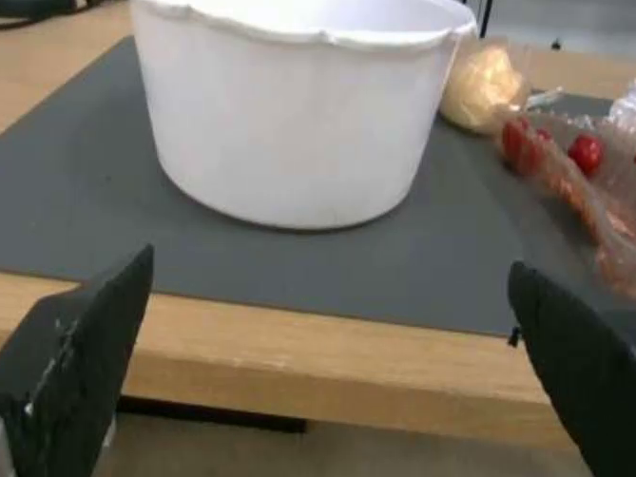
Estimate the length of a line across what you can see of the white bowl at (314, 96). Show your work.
True size: about 17.5 cm
Opposite edges: (141, 71), (434, 115)
Size in the image = sqrt((434 - 141)^2 + (115 - 71)^2) = 296 px
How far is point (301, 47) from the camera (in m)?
0.217
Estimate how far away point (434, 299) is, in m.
0.251
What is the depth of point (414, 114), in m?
0.267
